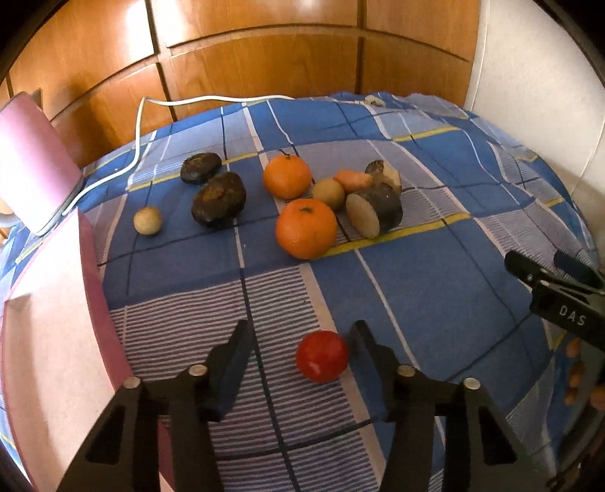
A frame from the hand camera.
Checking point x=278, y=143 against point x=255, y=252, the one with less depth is point x=255, y=252.
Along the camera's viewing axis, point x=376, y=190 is 149 mm out.
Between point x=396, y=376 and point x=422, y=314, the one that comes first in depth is point x=396, y=376.
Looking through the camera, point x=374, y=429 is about 90 mm away.
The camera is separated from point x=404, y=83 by 393 mm.
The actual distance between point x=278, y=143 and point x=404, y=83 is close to 424 mm.
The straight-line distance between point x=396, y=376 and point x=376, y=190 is 121 mm.
